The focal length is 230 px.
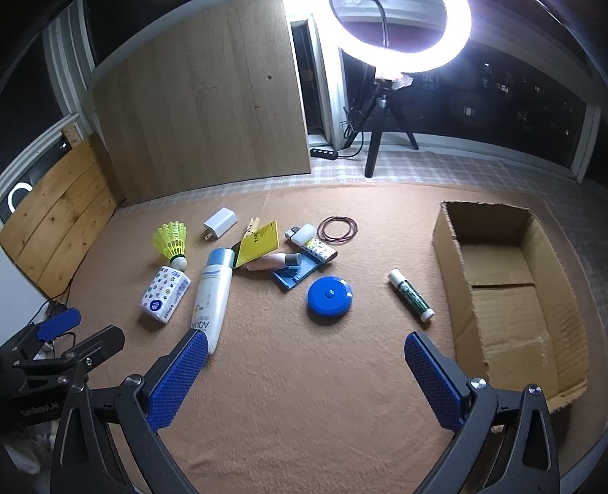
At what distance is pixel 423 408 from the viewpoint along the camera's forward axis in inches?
6.85

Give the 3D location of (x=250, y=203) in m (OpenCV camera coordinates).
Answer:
(-0.100, -0.110, 0.410)

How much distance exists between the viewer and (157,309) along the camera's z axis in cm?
26.6

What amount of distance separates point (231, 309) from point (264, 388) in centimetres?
11.0

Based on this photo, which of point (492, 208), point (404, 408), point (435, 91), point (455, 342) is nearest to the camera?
point (404, 408)

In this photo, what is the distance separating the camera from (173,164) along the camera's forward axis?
0.46 metres

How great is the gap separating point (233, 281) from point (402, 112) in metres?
0.53

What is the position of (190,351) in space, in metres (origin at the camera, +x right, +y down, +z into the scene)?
(-0.050, 0.038, 0.089)

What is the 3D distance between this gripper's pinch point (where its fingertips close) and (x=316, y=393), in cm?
11.8

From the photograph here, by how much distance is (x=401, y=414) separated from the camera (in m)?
0.18

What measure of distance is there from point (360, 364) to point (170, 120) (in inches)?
22.45

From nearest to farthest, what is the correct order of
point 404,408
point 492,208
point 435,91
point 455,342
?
1. point 404,408
2. point 455,342
3. point 492,208
4. point 435,91

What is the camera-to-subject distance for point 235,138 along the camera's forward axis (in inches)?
16.13

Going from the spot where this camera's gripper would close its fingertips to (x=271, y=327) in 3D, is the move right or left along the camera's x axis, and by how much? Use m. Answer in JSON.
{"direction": "left", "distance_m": 0.039}

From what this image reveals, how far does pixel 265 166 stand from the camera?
0.45 meters

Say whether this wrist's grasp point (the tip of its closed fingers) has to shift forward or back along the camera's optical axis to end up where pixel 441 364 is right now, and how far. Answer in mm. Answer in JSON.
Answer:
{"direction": "back", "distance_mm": 55}

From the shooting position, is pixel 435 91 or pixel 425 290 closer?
pixel 425 290

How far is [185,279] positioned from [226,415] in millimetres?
193

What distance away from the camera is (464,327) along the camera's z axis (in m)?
0.18

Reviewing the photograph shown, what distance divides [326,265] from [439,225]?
0.15 m

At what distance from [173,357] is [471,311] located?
0.721ft

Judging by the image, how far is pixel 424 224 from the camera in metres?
0.32

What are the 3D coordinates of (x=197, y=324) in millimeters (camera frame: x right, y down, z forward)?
(-124, 70, 246)

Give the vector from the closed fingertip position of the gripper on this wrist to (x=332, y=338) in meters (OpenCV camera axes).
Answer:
(0.028, 0.042, 0.109)

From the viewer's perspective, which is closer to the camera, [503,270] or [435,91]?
[503,270]

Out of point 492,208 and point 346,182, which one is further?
point 346,182

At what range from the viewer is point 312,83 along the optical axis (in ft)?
1.35
